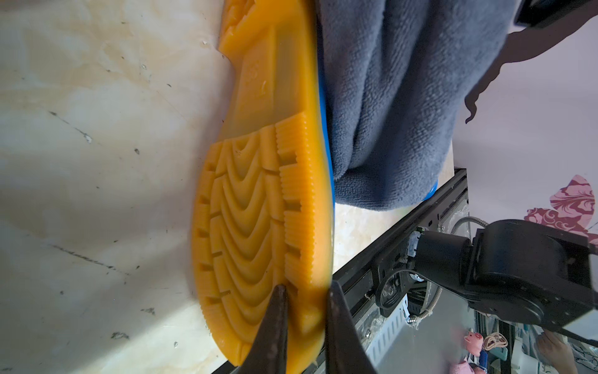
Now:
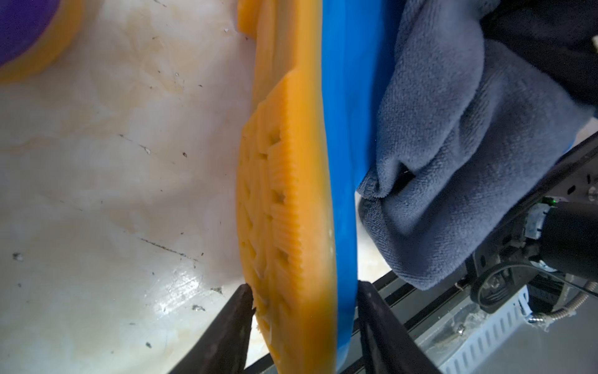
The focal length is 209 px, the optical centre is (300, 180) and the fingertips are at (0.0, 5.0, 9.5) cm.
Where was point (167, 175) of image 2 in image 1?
[109, 170]
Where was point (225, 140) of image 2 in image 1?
[186, 145]
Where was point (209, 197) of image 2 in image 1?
[158, 202]
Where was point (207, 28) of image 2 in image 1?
[185, 34]
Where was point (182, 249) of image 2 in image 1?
[110, 260]
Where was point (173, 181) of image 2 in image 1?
[116, 179]
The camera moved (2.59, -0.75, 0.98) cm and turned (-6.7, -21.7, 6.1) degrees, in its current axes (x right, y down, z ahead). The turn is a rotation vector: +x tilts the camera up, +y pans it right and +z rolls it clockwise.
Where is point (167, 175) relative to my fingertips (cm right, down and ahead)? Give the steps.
Match in image 1: (109, 170)
Lens distortion: small
Without the rotation = (109, 170) rotated by (6.7, 21.7, -6.1) degrees = (219, 162)
Disparity in x = 219 - 167 = 52 px
Pixels from centre = 219 - 300 = -81 px
Depth = (focal length · move right - pixels from centre · move ahead) / disparity = (209 · 2.59 - (-81) · 0.98) / 52 = (541.31 - (-79.38)) / 52 = 620.69 / 52 = 11.9 cm
Right of the camera = (x - centre x) · depth / focal length = (167 - 300) · 11.9 / 209 = -7.6 cm
Down from the camera = (y - centre y) · depth / focal length = (175 - 180) · 11.9 / 209 = -0.3 cm
Offset = (right, down, depth) - fingertips = (-7.6, -0.3, 11.9) - (0.0, 5.0, 9.5) = (-7.6, -5.3, 2.4) cm
Between the fingers? no
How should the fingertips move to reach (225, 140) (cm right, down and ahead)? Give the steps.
Match in image 1: (186, 145)
Lens distortion: small
Without the rotation = (186, 145) rotated by (6.7, 21.7, -6.1) degrees = (269, 132)
Disparity in x = 269 - 225 = 44 px
Pixels from centre = 269 - 300 = -31 px
Depth = (focal length · move right - pixels from centre · move ahead) / disparity = (209 · 2.59 - (-31) · 0.98) / 44 = (541.31 - (-30.38)) / 44 = 571.69 / 44 = 13.0 cm
Right of the camera = (x - centre x) · depth / focal length = (225 - 300) · 13.0 / 209 = -4.7 cm
Down from the camera = (y - centre y) · depth / focal length = (140 - 180) · 13.0 / 209 = -2.5 cm
Offset = (right, down, depth) - fingertips = (-4.7, -2.5, 13.0) - (0.0, 5.0, 9.5) = (-4.7, -7.5, 3.5) cm
Between the fingers? no
